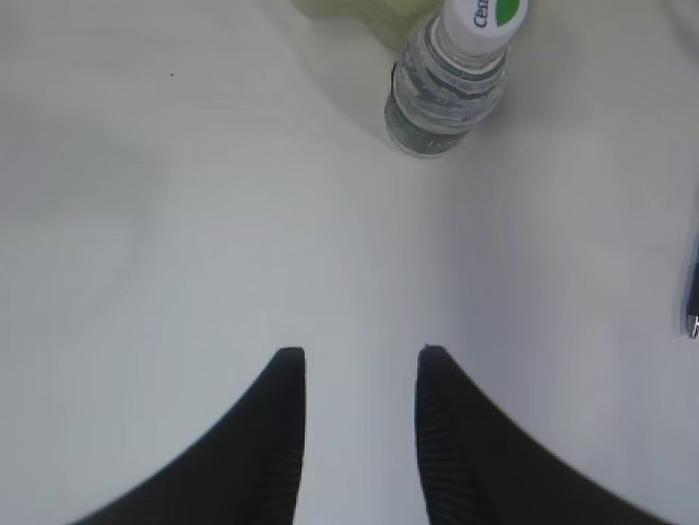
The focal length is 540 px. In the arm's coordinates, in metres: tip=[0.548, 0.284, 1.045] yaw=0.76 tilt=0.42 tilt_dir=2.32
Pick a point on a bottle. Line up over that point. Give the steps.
Bottle: at (448, 79)
Where the gripper would land: (352, 312)
Error right in the picture ~ 0.044 m
Error up in the picture ~ 0.121 m
Picture right, in the arm's axes = (cos(yaw), sin(yaw)) = (cos(0.76), sin(0.76)) = (0.725, 0.689)
Picture up, in the arm's axes = (-sin(yaw), cos(yaw)) = (-0.689, 0.725)
Move = error right * picture right + error up * picture up = 0.044 * (0.725, 0.689) + 0.121 * (-0.689, 0.725) = (-0.051, 0.118) m
Goal = tip + move = (0.548, 0.284) + (-0.051, 0.118) = (0.497, 0.402) m
Length of the move = sqrt((-0.051)**2 + 0.118**2) = 0.129 m
Already lined up (within 0.02 m)? 0.129 >= 0.02, so no
